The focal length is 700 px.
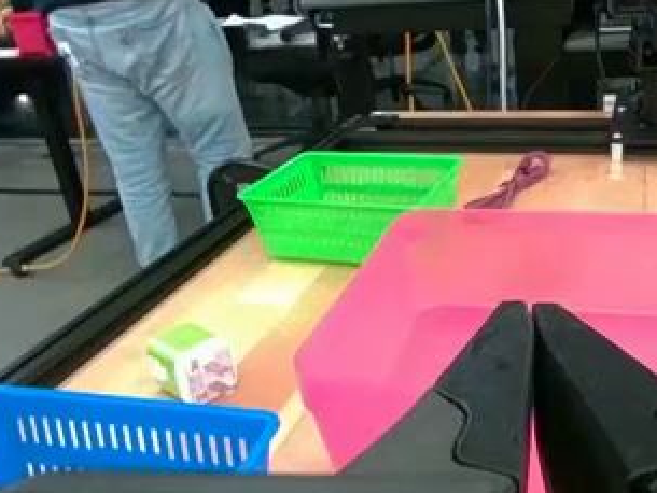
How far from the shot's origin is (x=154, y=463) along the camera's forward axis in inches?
12.95

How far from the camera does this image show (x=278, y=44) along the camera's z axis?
207.9 cm

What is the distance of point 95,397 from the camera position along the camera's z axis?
33.4 centimetres

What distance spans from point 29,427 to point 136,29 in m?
1.121

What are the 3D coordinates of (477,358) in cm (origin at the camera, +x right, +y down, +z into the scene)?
(1.8, 1.3, 8.3)

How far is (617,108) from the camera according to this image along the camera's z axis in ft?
2.380

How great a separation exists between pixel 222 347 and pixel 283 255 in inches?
6.32

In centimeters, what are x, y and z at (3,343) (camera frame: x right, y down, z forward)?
(-96.1, 28.8, 232.2)

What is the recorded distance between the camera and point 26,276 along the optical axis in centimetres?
275.7

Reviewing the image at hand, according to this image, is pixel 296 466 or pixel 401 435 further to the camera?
pixel 296 466

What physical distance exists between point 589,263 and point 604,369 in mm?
364

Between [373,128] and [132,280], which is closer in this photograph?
[132,280]

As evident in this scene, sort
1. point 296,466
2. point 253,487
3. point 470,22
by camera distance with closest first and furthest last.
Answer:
point 253,487 → point 296,466 → point 470,22

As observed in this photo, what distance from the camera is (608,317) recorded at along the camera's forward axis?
1.368 feet

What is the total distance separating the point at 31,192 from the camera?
3.666m

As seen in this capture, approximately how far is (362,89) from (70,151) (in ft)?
6.490

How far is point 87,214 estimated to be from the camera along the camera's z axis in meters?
3.111

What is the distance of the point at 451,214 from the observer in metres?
0.440

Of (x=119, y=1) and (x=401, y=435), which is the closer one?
(x=401, y=435)

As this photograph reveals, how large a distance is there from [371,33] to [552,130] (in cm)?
45.6

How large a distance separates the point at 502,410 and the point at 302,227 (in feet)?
1.551

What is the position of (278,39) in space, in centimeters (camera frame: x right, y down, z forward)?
(-13.9, -61.1, 209.2)

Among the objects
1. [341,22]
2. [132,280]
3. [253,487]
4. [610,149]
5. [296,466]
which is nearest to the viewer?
[253,487]
